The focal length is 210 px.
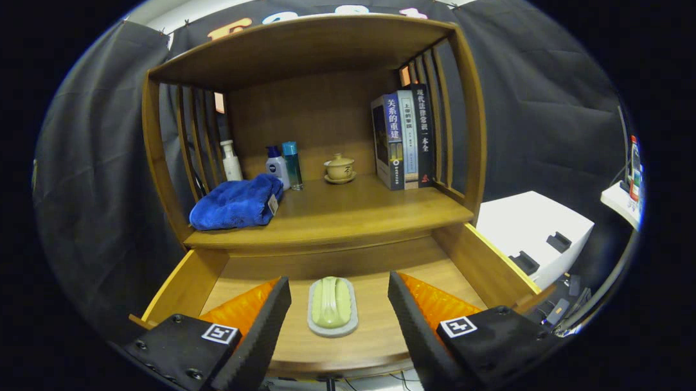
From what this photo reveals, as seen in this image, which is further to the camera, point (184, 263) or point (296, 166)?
point (296, 166)

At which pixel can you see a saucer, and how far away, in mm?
[340,180], 582 mm

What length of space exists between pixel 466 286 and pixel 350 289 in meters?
0.214

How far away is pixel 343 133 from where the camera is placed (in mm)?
630

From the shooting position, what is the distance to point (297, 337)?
0.243 meters

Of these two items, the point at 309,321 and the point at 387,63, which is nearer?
the point at 309,321

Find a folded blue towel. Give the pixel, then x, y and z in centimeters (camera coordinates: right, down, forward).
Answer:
[238, 203], at (-20.6, 1.7, 35.9)

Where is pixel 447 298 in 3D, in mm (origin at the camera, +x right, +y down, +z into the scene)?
(57, 67, 96)

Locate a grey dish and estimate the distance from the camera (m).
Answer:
(333, 332), 0.242 m

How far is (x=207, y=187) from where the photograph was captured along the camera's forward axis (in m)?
0.434

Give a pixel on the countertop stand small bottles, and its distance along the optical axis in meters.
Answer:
(280,166), 0.561 meters

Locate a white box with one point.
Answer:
(531, 228)

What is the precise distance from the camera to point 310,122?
1.996 feet

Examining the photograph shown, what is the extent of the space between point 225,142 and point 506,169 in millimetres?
1380

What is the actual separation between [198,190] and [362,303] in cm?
43.7

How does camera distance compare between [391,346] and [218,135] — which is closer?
[391,346]

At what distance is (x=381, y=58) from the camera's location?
437 mm

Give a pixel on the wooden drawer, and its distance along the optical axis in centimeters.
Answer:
[478, 257], 29.0 centimeters

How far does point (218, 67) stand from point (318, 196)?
0.436m

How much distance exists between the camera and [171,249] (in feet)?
2.725

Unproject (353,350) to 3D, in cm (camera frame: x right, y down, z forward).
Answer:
(1.2, 25.0, 21.7)

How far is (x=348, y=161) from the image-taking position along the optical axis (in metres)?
0.570

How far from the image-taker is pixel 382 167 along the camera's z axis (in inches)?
22.34
